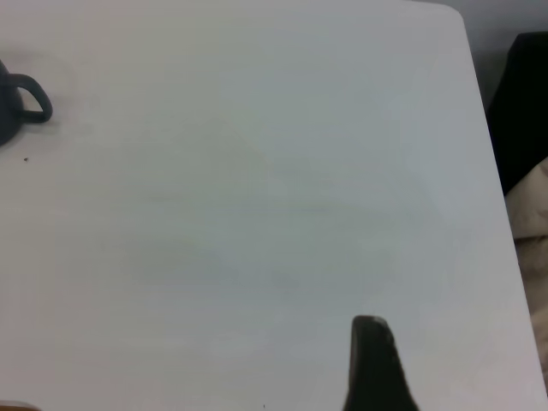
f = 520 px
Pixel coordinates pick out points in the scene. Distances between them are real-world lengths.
point-to-point distance point (x=370, y=93)–point (x=223, y=309) - 33.2 cm
Euclidean distance point (x=365, y=254) to point (x=120, y=215) - 25.5 cm
less depth (point (x=372, y=134) vs point (x=120, y=215)) - Point (x=120, y=215)
lens-to-point (x=370, y=93) distance - 65.0 cm
Euclidean distance point (x=372, y=134) to point (x=479, y=207) - 14.4 cm
